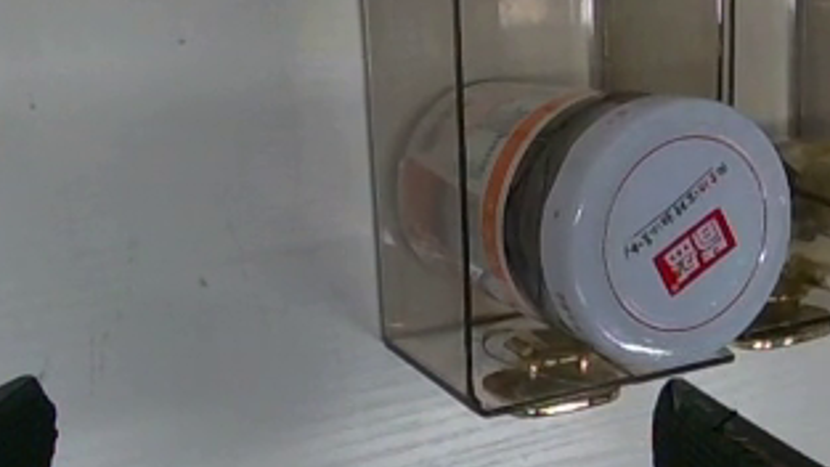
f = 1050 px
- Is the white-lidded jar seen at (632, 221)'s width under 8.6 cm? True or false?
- True.
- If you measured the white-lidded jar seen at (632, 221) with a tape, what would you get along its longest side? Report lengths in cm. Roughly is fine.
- 10 cm.
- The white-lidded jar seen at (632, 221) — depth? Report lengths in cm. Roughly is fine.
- 23 cm.
